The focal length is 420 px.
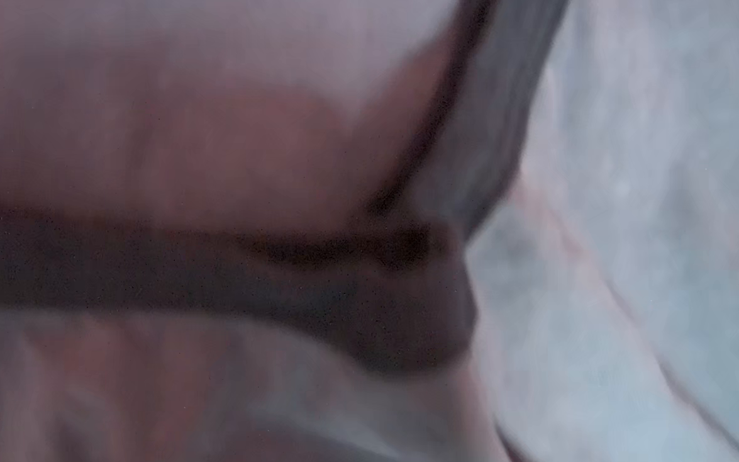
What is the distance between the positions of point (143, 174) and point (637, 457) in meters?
0.152

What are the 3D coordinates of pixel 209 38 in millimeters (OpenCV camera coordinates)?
(-34, -37, 86)

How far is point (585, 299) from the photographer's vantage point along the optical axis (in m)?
0.124

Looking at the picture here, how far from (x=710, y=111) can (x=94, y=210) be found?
6.10 inches

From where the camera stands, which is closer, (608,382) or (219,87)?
(219,87)

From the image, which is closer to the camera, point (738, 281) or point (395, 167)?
point (395, 167)

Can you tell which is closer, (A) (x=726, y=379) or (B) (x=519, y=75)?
(B) (x=519, y=75)

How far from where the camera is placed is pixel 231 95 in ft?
0.290

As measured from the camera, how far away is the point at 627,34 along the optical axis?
122 mm

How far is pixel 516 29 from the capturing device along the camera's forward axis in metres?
0.108

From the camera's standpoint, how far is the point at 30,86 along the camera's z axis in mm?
74

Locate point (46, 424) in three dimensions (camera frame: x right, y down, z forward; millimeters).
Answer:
(-69, 39, 76)

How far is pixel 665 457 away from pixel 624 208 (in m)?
0.071

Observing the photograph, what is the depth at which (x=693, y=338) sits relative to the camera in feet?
0.458

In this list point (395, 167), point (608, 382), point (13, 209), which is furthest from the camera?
point (608, 382)

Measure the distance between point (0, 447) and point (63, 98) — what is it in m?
0.070

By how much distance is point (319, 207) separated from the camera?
0.320ft

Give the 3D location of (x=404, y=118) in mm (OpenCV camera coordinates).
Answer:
(7, -24, 103)

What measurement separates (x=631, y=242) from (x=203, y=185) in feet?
0.365

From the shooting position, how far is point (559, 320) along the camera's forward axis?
0.122m

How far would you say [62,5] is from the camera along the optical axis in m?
0.075

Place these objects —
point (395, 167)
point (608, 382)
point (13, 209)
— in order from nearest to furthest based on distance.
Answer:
point (13, 209), point (395, 167), point (608, 382)

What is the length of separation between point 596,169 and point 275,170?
3.23 inches
